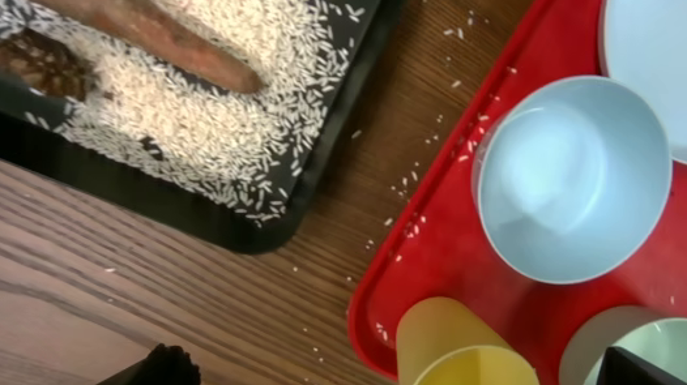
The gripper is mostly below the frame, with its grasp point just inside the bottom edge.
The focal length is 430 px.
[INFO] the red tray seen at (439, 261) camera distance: 289 millimeters
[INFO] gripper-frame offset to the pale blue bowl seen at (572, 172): Right 118 millimeters, down 25 millimeters, forward 200 millimeters
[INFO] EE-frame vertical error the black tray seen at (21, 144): Up 11 millimeters
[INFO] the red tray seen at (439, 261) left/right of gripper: Right
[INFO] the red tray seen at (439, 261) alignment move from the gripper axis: Right 29 millimeters, down 81 millimeters
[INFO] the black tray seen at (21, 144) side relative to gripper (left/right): Left
